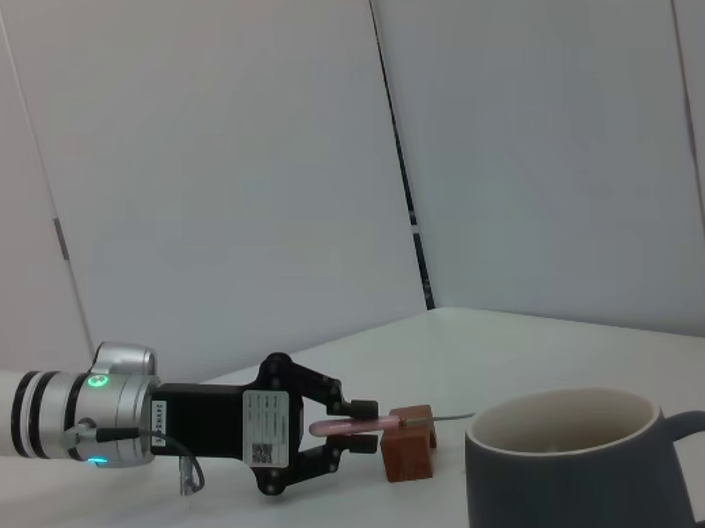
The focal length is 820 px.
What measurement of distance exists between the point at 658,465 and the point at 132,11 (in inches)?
29.18

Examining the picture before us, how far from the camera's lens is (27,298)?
0.856 m

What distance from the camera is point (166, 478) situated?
24.47 inches

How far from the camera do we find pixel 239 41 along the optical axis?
3.030 feet

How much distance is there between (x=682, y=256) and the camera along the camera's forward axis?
2.317ft

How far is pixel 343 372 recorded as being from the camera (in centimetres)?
82.1

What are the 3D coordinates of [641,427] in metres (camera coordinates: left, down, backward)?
(-0.125, 0.071, -0.357)

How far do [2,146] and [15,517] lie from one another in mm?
402

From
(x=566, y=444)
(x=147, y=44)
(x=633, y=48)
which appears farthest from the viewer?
(x=147, y=44)

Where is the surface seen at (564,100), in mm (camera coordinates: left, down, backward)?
(-196, -151, -773)

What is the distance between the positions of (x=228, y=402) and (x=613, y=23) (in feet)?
1.494

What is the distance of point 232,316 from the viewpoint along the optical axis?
3.081ft

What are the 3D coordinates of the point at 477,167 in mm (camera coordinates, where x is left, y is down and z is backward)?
(-136, -105, -899)

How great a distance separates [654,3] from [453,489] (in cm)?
42.2

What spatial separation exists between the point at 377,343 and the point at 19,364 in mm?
381

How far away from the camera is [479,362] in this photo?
30.05 inches

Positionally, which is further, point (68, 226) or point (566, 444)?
point (68, 226)

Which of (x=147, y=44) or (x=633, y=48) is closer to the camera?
(x=633, y=48)

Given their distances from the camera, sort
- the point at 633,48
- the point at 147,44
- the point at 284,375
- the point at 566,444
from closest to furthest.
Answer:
1. the point at 566,444
2. the point at 284,375
3. the point at 633,48
4. the point at 147,44

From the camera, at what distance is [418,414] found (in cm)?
55.8

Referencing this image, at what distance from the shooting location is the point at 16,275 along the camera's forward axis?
85.0 cm

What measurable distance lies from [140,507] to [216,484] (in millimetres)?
54

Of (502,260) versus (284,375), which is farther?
(502,260)
